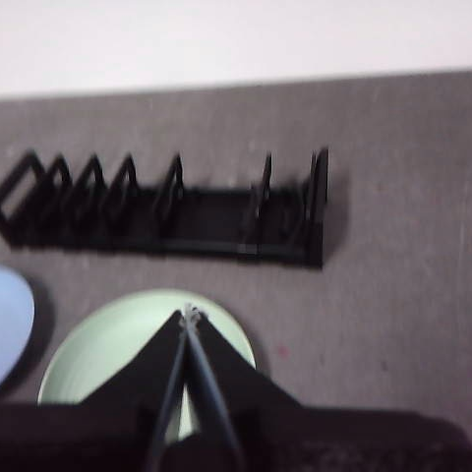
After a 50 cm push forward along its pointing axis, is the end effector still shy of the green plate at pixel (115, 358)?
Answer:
No
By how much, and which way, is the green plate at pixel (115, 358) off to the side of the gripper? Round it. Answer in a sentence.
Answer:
To line the gripper up with the green plate at pixel (115, 358), it needs to move 8 cm left.
